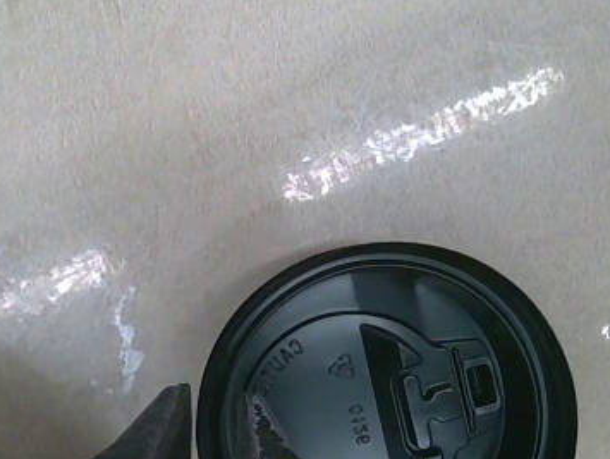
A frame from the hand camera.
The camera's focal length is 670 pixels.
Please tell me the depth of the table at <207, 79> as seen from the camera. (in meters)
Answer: 0.183 meters.
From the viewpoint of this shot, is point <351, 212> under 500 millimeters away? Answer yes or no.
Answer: Yes.
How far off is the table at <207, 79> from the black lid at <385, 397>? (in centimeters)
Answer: 9.7 centimeters.
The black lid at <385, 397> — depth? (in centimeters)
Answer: 17.2 centimeters.
